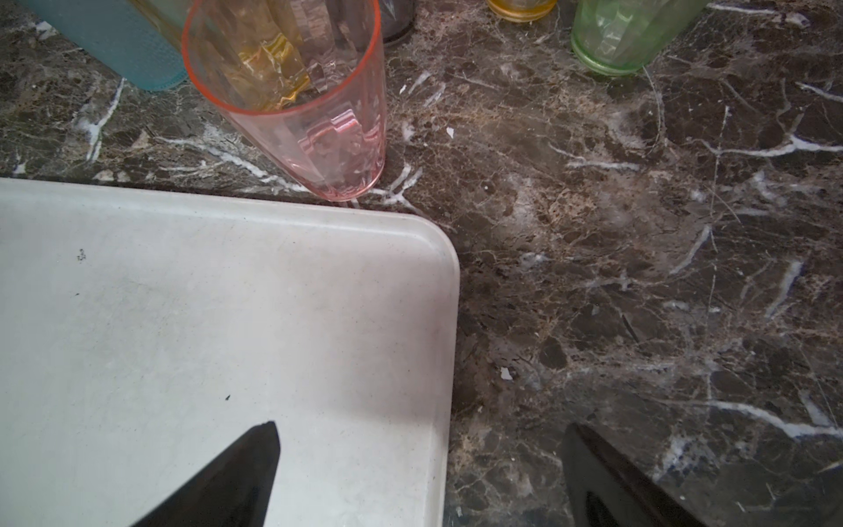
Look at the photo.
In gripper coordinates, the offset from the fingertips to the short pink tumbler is 78 millimetres to the left, 113 millimetres up and 140 millimetres forward.
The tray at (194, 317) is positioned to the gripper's left.
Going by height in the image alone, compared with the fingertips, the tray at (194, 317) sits higher.
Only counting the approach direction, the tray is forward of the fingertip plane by 91 millimetres.
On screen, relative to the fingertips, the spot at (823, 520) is lower.
